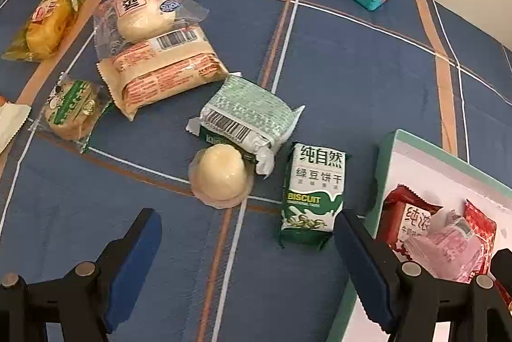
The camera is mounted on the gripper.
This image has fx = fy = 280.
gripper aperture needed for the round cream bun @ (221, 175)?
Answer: 5 centimetres
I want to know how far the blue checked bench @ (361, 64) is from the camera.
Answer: 27 centimetres
